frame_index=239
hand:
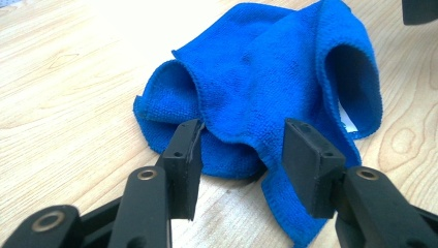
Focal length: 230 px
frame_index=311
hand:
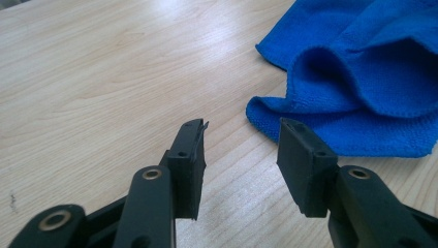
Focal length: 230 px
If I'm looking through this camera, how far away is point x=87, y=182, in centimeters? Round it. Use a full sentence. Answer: The distance from the camera to point x=87, y=182 is 15 centimetres.
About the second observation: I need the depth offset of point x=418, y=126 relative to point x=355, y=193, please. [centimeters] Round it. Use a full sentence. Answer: The depth of point x=418, y=126 exceeds that of point x=355, y=193 by 8 centimetres.
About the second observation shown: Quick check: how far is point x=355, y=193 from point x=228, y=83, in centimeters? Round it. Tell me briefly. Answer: Straight-line distance, point x=355, y=193 to point x=228, y=83: 15 centimetres.
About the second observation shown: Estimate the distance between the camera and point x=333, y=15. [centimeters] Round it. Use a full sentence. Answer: Point x=333, y=15 is at a depth of 22 centimetres.
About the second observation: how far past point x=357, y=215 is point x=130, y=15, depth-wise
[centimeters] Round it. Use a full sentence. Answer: Depth-wise, point x=130, y=15 exceeds point x=357, y=215 by 21 centimetres.
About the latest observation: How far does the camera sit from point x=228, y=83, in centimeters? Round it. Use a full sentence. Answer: Point x=228, y=83 sits 19 centimetres from the camera.
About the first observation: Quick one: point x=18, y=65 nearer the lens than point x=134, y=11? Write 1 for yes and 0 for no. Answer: 1
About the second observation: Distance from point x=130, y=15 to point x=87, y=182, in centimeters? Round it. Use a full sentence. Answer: The distance separating point x=87, y=182 and point x=130, y=15 is roughly 21 centimetres.
